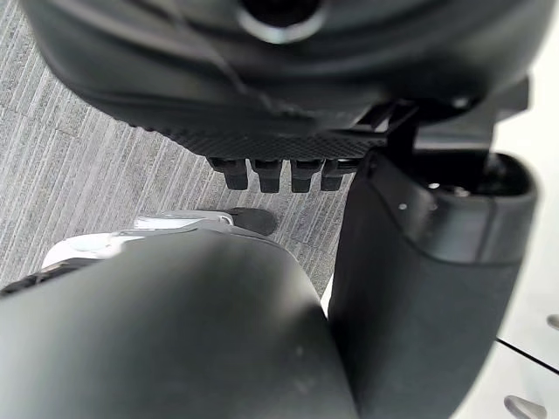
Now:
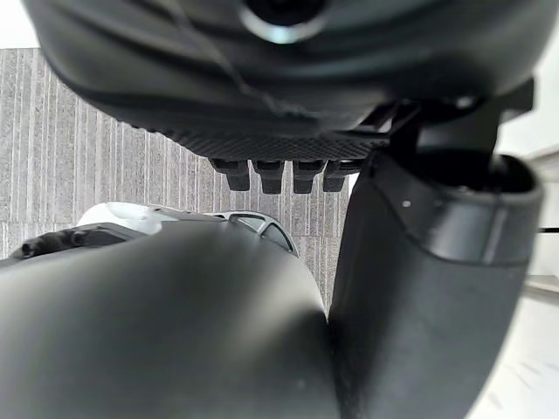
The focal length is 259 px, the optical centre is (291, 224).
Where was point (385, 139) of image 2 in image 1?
on the gripper
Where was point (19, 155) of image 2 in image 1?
hidden
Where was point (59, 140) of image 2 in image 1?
hidden
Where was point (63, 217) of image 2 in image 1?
[67, 126]
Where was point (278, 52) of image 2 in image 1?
on the gripper
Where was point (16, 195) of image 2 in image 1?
[24, 81]
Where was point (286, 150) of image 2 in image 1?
on the gripper
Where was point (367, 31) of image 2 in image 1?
on the gripper
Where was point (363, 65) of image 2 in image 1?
on the gripper
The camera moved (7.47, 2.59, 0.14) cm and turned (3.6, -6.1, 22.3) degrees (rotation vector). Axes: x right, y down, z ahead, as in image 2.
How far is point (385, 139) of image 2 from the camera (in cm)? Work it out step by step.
Same point in image 1: it moves with the camera, so can't triangulate
Depth by eye: about 6.3 cm
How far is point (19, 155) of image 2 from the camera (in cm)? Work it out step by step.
Same point in image 1: hidden, so can't triangulate
Depth by eye: about 56.4 cm
